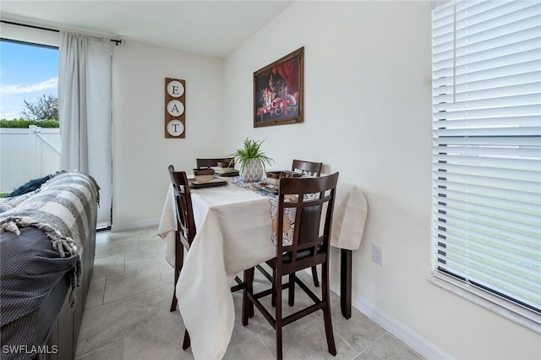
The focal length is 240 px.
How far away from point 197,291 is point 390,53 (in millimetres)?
1769

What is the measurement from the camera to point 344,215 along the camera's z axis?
1.65 meters

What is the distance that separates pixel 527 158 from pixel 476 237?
1.36ft

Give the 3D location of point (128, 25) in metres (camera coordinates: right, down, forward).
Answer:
(-1.67, -1.81, 2.85)

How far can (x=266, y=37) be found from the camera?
2.80 metres

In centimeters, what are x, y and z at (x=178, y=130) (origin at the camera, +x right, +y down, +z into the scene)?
(-138, -74, 364)

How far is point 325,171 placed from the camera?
205 cm

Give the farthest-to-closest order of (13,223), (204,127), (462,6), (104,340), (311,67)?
(204,127) → (311,67) → (104,340) → (462,6) → (13,223)

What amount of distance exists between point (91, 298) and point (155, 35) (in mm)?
3004

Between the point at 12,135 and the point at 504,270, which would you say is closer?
the point at 504,270

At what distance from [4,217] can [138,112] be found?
2.83 metres

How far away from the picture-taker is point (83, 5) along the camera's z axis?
2441 millimetres

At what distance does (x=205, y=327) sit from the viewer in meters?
1.17

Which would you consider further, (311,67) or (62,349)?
(311,67)

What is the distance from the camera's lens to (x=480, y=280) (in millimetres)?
1188

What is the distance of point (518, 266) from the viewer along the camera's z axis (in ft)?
3.48

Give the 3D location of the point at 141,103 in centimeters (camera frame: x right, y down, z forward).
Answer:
(-178, -106, 336)

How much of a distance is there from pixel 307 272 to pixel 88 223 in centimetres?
176

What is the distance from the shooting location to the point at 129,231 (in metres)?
3.32

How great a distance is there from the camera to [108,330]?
1.53 metres

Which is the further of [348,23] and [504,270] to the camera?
[348,23]

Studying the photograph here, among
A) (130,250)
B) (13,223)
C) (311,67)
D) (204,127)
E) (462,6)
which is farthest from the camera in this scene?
(204,127)

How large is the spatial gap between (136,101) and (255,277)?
2.83 meters
